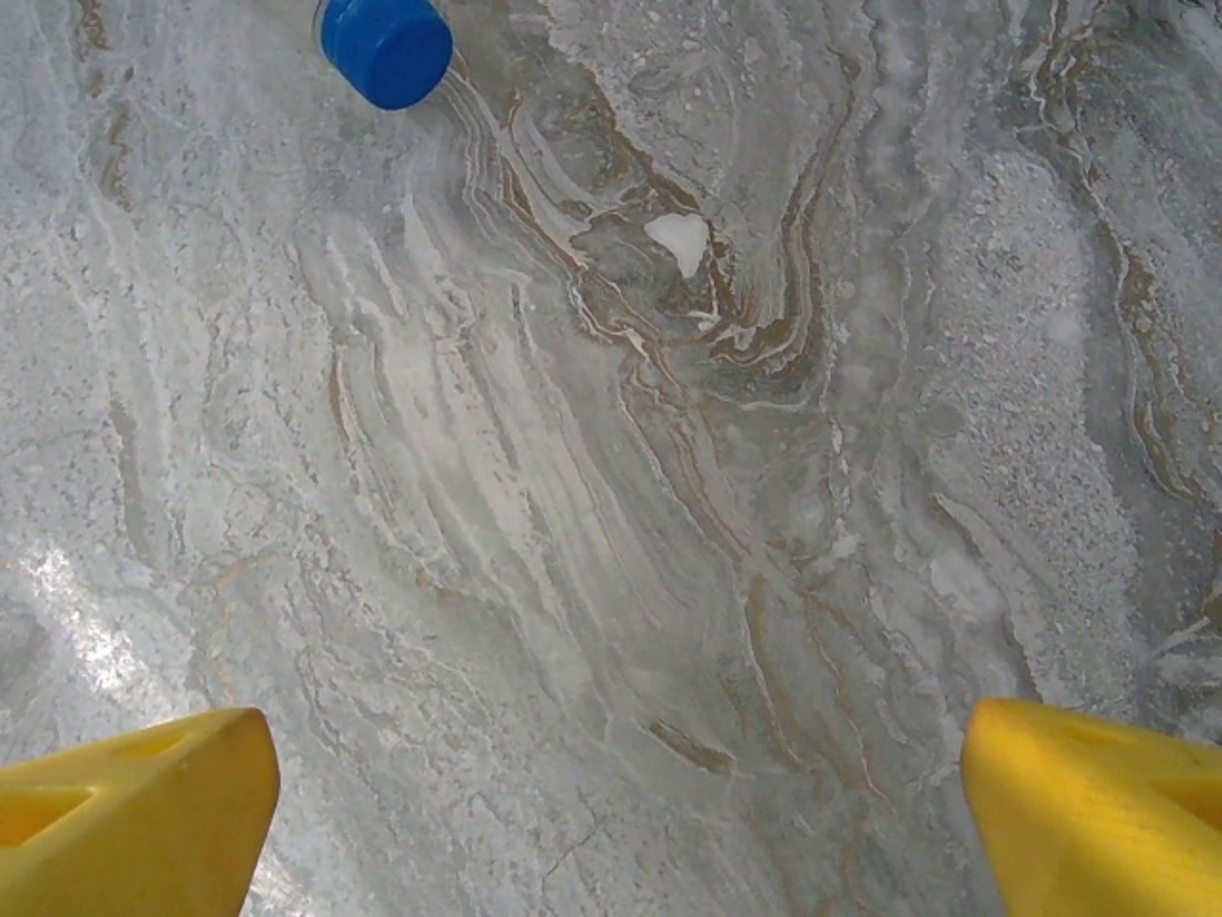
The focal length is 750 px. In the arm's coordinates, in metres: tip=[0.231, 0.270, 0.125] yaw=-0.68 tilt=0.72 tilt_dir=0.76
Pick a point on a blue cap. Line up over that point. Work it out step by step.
Blue cap: pixel (392, 46)
Where the gripper would land: (575, 703)
Gap right in the picture ≈ -0.048 m
Gap up in the picture ≈ 0.163 m
Picture right, in the arm's axes = (cos(yaw), sin(yaw)) = (cos(-0.68), sin(-0.68)) = (0.778, -0.629)
Picture up, in the arm's axes = (-sin(yaw), cos(yaw)) = (0.629, 0.778)
Move = gap right * picture right + gap up * picture up = -0.048 * (0.778, -0.629) + 0.163 * (0.629, 0.778) = (0.065, 0.157) m
Goal = tip + move = (0.231, 0.270) + (0.065, 0.157) = (0.296, 0.427) m
Length of the move = sqrt(0.065^2 + 0.157^2) = 0.170 m
Lined up before moving (within 0.02 m)? 0.170 >= 0.02, so no
